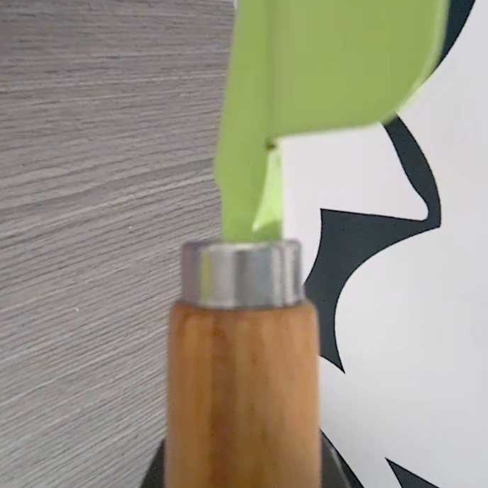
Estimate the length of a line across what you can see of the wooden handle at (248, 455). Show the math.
Real span ≈ 1.9 cm
Edge pixels: (165, 455), (320, 455)
Span in pixels = 320 − 165 = 155 px
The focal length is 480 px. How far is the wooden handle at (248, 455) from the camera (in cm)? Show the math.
Depth = focal length × real span / span in pixels = 480 × 1.9 / 155 = 5.9 cm
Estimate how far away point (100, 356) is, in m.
0.219
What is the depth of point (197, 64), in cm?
25.2
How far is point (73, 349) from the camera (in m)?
0.211
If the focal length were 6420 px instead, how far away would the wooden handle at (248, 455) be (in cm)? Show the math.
Depth = focal length × real span / span in pixels = 6420 × 1.9 / 155 = 78.7 cm
